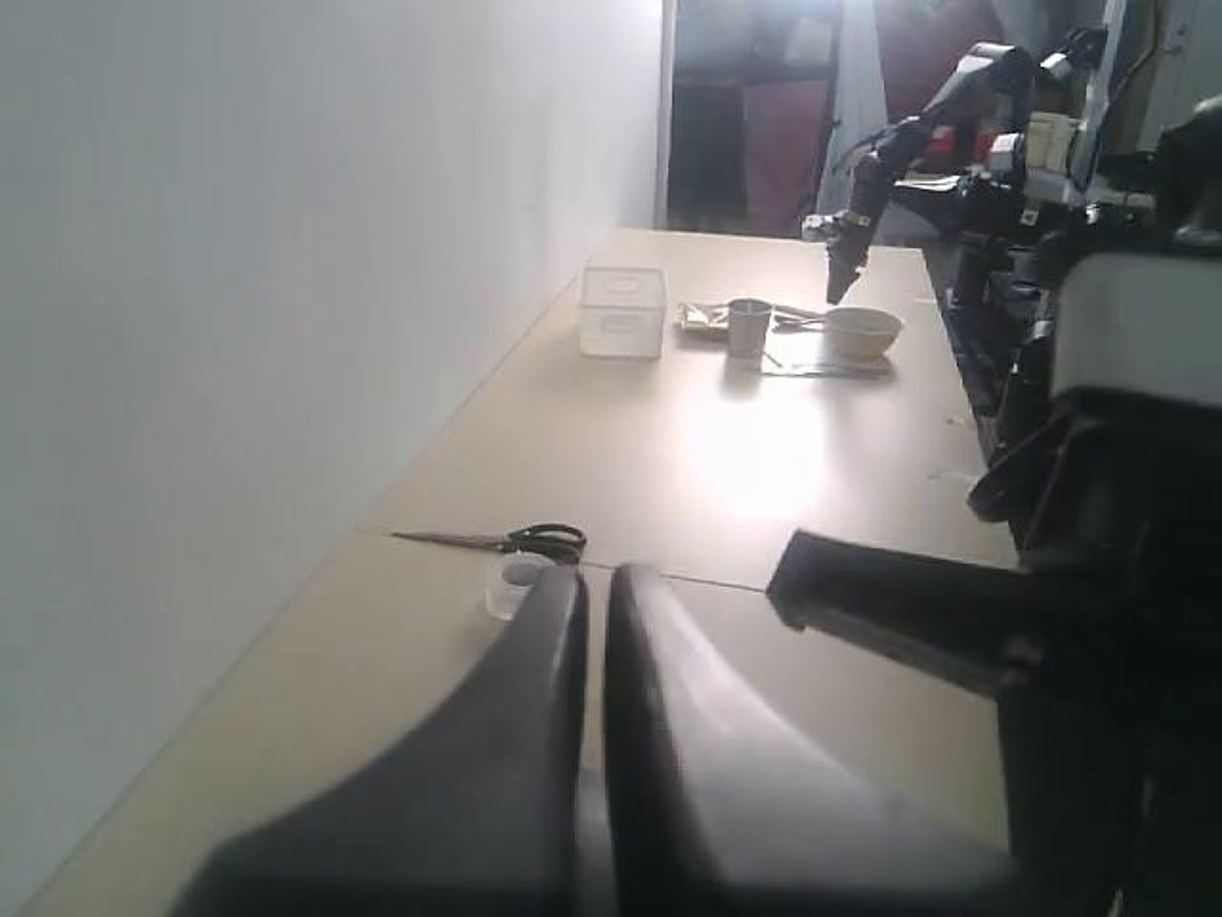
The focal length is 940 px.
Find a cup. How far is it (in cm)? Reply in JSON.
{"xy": [751, 325], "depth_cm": 141.1}
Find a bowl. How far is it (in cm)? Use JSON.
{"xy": [863, 335], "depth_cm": 142.3}
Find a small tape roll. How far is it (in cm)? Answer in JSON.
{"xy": [506, 587], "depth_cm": 84.2}
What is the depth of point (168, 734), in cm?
70.0
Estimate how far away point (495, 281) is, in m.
1.284
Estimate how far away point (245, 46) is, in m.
0.680
